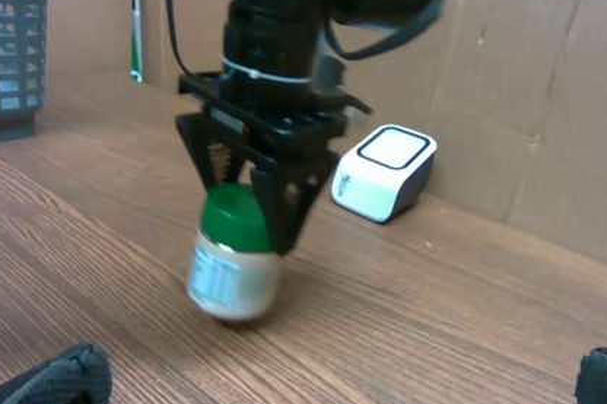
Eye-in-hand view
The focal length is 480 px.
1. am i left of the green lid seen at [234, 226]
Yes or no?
no
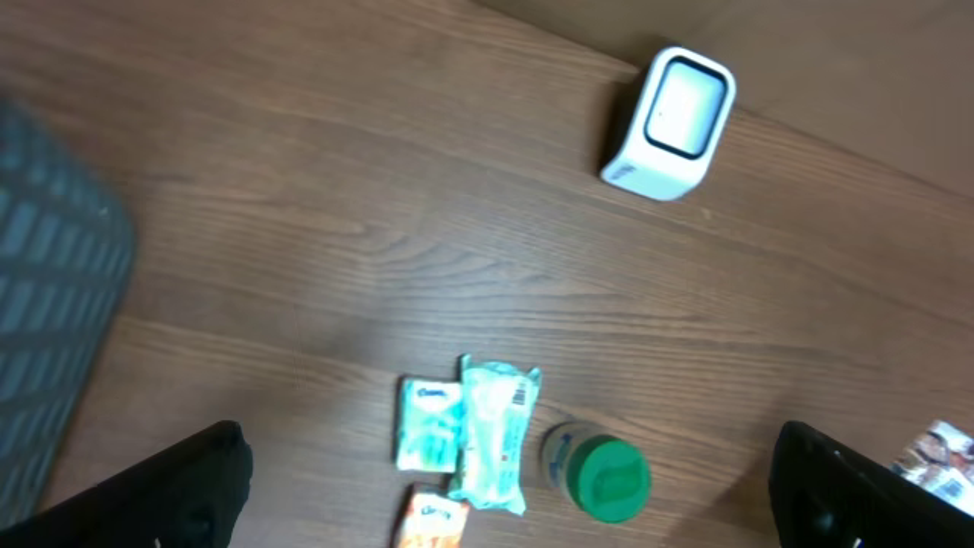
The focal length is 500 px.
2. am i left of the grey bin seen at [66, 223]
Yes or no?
no
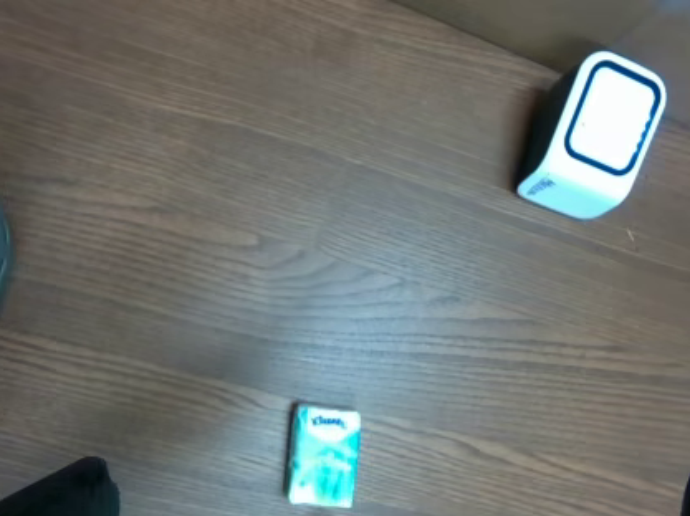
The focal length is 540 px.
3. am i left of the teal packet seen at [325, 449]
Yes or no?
no
